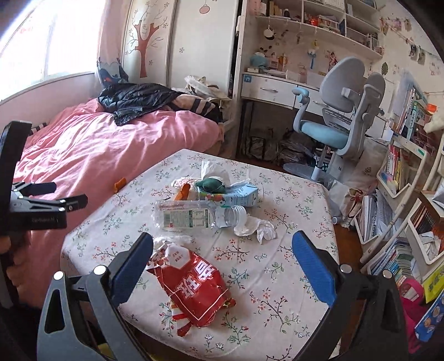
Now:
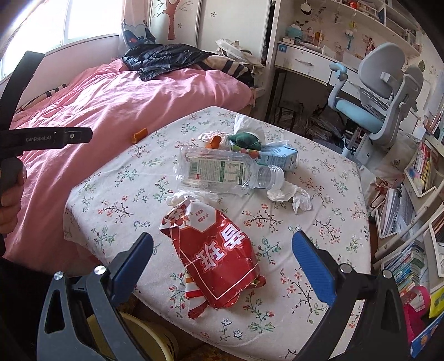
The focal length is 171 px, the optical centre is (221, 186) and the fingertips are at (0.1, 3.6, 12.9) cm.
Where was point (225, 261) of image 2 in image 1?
[201, 289]
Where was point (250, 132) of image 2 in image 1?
[215, 176]
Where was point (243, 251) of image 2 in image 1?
[213, 281]
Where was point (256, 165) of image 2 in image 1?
[220, 208]
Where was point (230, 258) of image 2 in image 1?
[204, 287]
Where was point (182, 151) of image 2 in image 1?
[157, 203]
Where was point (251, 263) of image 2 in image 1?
[221, 290]
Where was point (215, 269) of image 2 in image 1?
[194, 297]
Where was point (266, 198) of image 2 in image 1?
[233, 234]
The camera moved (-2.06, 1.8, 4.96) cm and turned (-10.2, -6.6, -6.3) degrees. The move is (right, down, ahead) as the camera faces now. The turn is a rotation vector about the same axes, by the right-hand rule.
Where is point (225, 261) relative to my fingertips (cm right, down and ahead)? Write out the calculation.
Match in image 1: (201, 289)
Lens distortion: too large to triangulate
Depth by eye ≈ 17.2 cm
Right of the camera ≈ 0.4 cm
Down from the camera ≈ 8.0 cm
Offset = (right, down, depth) - fingertips = (0.4, 8.0, 17.2) - (0.1, 3.6, 12.9) = (0.3, 4.4, 4.3) cm
Would closing now pinch that exact spot? no
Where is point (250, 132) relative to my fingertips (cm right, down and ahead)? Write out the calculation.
Match in image 1: (215, 176)
Lens distortion: too large to triangulate
Depth by eye ≈ 33.2 cm
Right of the camera ≈ 5.8 cm
Down from the camera ≈ -11.0 cm
Offset = (right, down, depth) - fingertips = (5.8, -11.0, 33.2) - (0.1, 3.6, 12.9) = (5.7, -14.6, 20.3) cm
Would closing now pinch that exact spot? no
